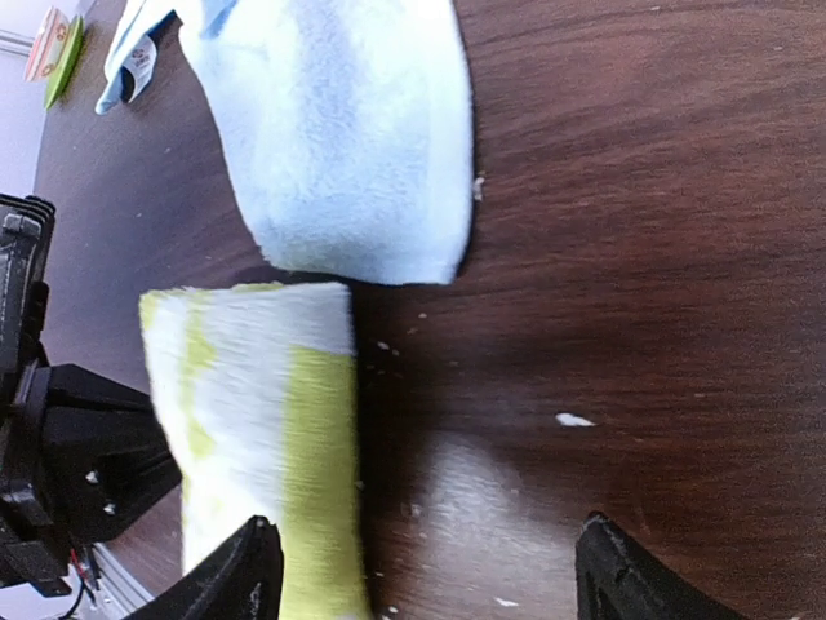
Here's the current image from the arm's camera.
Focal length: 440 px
**Work out how the tool tip must move in its own frame to touch the towel at (251, 364).**
Left 48 mm / up 26 mm / forward 36 mm

